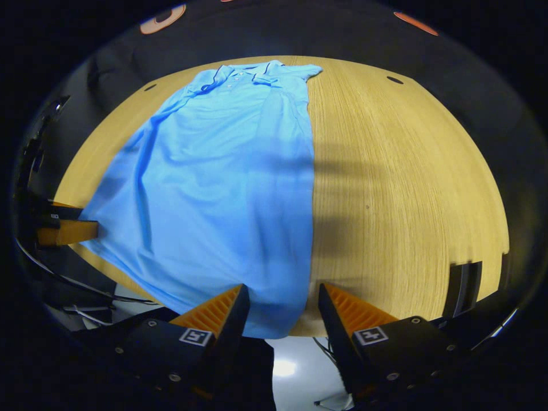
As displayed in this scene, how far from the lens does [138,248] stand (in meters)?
0.14

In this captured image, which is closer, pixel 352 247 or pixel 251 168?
pixel 352 247

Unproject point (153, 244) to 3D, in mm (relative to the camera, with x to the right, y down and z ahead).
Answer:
(-117, 42, 145)

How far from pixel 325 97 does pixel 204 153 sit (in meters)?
0.21

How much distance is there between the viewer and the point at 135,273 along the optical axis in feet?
0.43

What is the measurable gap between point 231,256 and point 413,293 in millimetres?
165

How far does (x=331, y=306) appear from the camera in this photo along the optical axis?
97 mm

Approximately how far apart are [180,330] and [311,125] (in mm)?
247

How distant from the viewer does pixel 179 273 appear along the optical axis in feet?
0.44

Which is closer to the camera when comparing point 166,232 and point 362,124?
point 166,232

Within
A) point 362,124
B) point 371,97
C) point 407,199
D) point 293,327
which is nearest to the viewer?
point 293,327

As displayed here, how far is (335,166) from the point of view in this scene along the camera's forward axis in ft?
0.56

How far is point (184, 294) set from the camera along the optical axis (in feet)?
0.41

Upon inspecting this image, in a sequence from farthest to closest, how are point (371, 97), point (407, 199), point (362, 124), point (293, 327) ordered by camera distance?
point (371, 97), point (362, 124), point (407, 199), point (293, 327)

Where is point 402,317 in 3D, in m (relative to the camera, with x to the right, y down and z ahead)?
(0.112, 0.111, 0.099)

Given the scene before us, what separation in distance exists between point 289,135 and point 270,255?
0.465 feet

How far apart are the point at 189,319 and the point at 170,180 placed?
6.12 inches

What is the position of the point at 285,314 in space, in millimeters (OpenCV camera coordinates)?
(8, 94, 115)

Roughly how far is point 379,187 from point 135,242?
254 mm

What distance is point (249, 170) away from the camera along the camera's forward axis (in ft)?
0.55

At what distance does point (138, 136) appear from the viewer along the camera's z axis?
220 millimetres

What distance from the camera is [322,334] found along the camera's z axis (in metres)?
0.11
